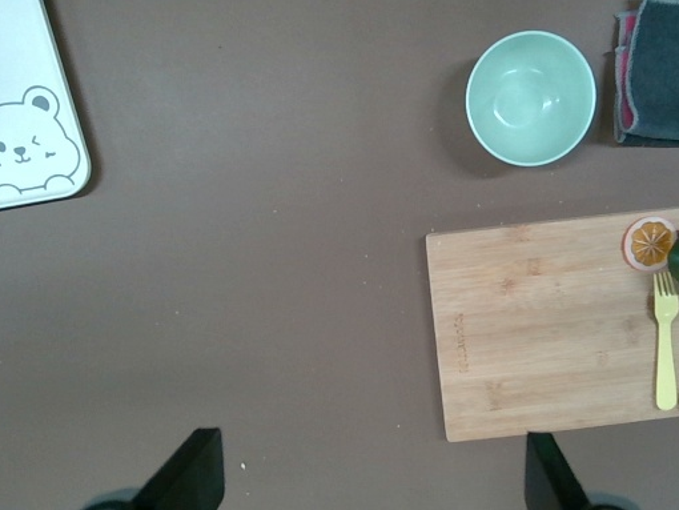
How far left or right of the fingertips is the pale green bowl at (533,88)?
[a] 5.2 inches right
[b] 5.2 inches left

a

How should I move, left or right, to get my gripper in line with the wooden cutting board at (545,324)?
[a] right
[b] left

a

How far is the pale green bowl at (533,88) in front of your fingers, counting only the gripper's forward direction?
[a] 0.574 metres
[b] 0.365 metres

b

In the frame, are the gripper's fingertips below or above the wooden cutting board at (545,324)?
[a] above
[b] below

b

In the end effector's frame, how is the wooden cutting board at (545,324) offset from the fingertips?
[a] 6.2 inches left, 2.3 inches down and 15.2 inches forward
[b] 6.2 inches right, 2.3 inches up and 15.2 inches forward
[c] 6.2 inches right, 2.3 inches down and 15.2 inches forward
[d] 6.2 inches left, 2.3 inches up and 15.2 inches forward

c

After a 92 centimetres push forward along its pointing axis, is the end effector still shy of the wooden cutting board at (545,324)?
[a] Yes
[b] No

b

